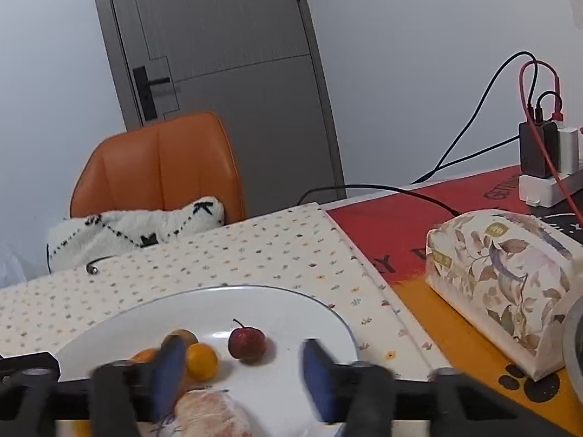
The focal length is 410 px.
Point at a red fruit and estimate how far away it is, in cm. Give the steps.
Position in the image: (247, 343)
Opposite edges: (228, 338), (266, 351)
Apparent size = √((266 − 228)² + (351 − 338)²) = 40 px
Physical size ≈ 2.6 cm
Distance from the camera = focal length × physical size / apparent size = 410 × 2.6 / 40 = 26.6 cm
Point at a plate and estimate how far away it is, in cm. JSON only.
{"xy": [284, 308], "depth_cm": 26.5}
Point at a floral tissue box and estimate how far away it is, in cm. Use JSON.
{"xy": [517, 276], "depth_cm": 19.0}
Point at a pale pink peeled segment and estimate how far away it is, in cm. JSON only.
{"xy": [214, 424], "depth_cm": 19.0}
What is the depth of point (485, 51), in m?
0.652
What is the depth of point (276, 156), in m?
1.730
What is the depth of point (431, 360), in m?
0.216
